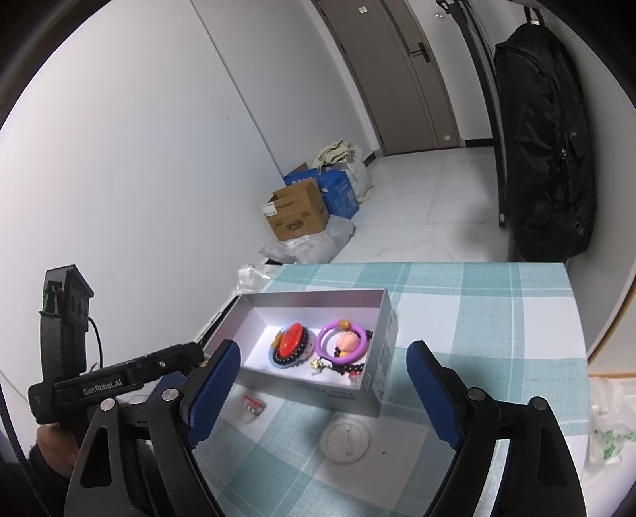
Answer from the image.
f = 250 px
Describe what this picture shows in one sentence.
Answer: An open gripper with blue pads faces a table with a checked cloth, on which sits an open box of colourful bracelets and trinkets, with cartons, a hanging black bag and a door in the background.
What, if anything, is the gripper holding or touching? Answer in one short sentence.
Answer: The gripper's jaws are open and not holding anything.
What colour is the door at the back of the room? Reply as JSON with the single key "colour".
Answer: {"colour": "grey"}
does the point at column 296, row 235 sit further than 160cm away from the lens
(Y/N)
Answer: N
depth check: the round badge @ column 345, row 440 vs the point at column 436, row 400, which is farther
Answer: I'd go with the round badge @ column 345, row 440.
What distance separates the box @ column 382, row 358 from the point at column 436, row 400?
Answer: ~11.7cm
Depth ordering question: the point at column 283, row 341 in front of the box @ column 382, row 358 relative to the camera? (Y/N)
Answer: N
